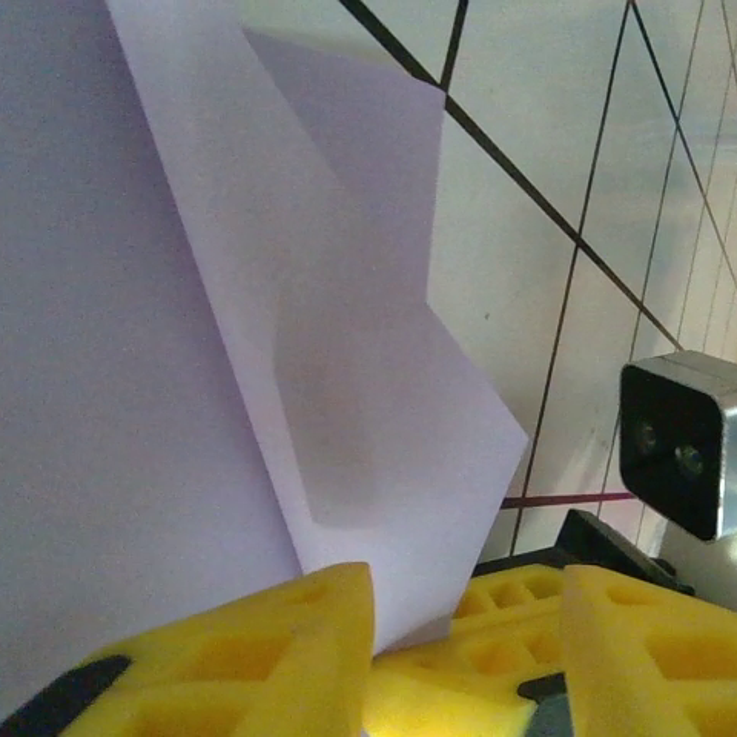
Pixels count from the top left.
Query: Does the paper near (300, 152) appear on the left or right relative to the tool tip?
a) left b) right
Result: a) left
Query: Along the approach axis, how far is the paper ahead of the jaws?
a) 8cm b) 5cm c) 3cm
Result: b) 5cm
Query: how much up/down does the arm need to go, in the gripper's own frame, to face the paper straight on
a) down by 6cm b) up by 6cm
Result: b) up by 6cm
